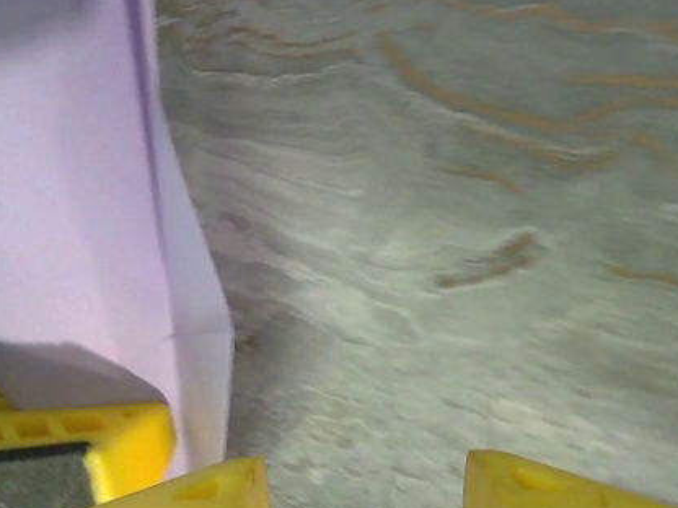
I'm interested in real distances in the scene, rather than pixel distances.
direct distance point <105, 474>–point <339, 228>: 0.08 m.
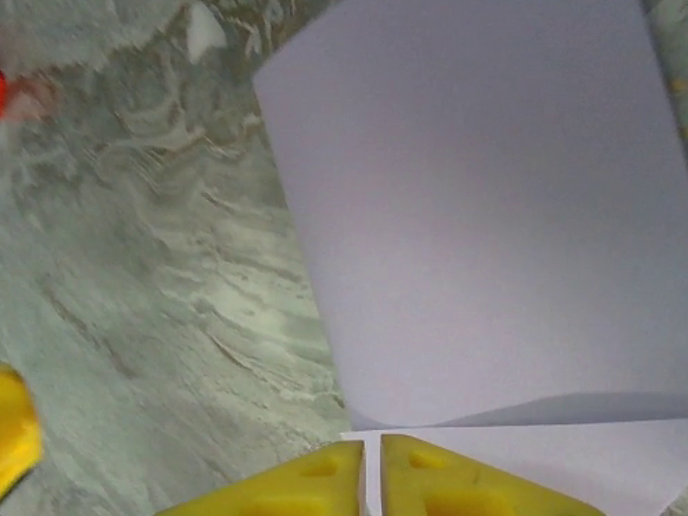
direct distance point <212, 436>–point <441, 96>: 0.17 m.
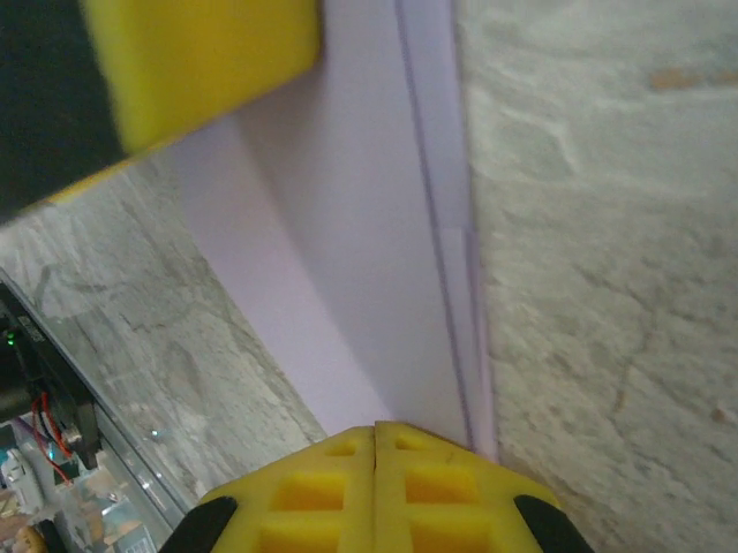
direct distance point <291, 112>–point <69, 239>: 0.19 m.
